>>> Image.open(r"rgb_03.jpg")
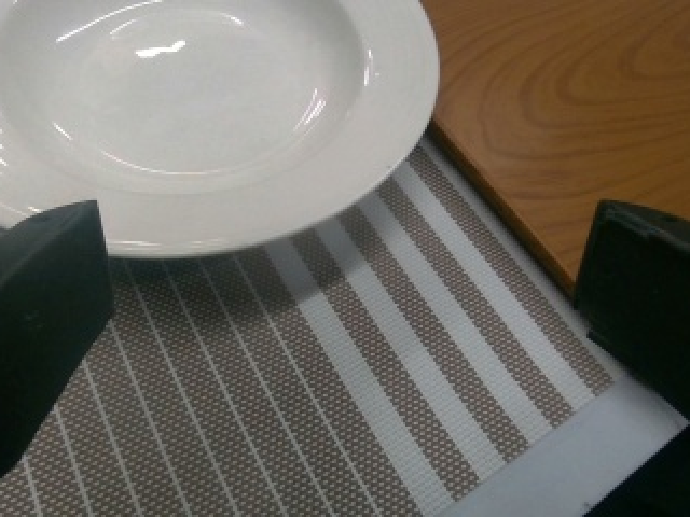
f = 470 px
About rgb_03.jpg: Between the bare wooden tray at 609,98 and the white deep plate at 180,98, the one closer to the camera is the white deep plate.
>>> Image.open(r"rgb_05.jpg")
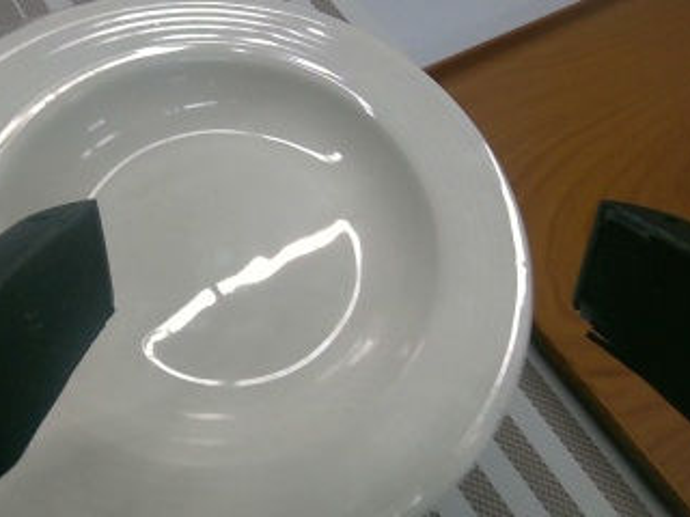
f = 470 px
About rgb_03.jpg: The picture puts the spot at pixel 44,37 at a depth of 20.1 cm.
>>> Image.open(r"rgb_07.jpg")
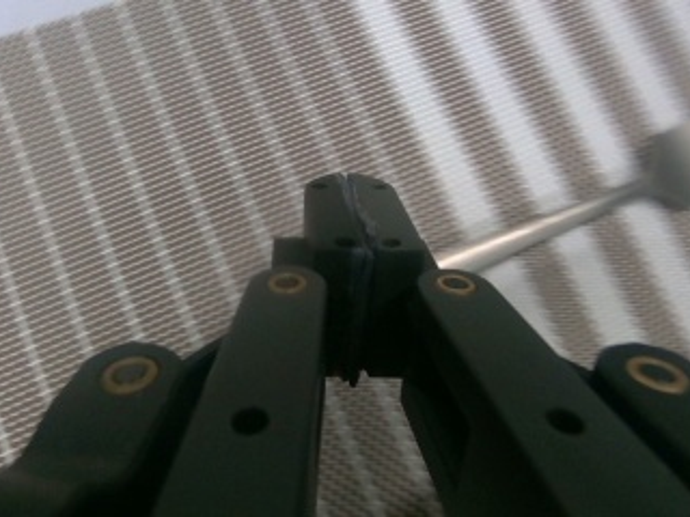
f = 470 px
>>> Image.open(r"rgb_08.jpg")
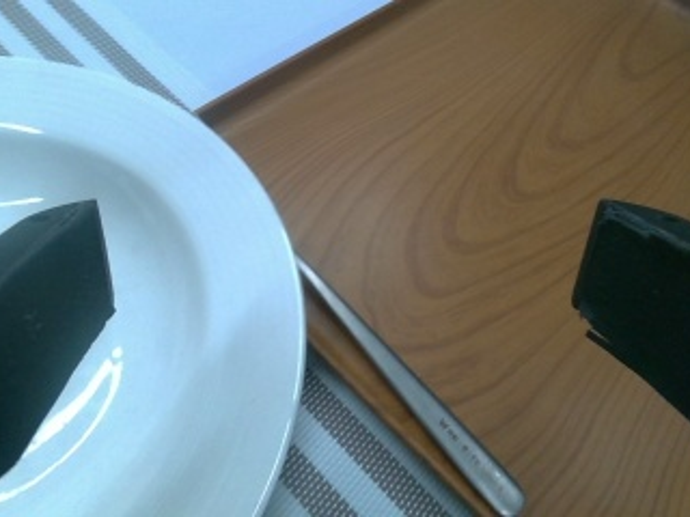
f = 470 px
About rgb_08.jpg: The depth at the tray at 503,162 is 23.9 cm.
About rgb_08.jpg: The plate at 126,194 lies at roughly 17.1 cm from the camera.
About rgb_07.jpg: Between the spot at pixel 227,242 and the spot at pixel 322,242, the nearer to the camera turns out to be the spot at pixel 322,242.
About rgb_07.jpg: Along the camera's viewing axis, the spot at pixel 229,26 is 12.9 cm out.
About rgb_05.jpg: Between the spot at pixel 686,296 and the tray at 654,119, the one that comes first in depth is the spot at pixel 686,296.
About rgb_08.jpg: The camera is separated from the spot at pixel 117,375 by 15.2 cm.
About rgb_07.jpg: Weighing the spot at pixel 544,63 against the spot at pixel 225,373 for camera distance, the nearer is the spot at pixel 225,373.
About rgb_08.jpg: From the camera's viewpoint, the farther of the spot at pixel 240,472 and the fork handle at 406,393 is the fork handle at 406,393.
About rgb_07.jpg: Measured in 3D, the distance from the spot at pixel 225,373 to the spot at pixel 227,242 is 6.4 cm.
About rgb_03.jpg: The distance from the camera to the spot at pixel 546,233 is 20.6 cm.
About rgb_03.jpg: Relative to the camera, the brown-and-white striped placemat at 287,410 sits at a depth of 15.8 cm.
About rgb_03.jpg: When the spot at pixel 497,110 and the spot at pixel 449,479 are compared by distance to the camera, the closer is the spot at pixel 449,479.
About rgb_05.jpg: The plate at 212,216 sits 18.1 cm from the camera.
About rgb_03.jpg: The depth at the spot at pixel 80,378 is 15.1 cm.
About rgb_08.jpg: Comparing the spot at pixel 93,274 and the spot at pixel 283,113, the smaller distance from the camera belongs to the spot at pixel 93,274.
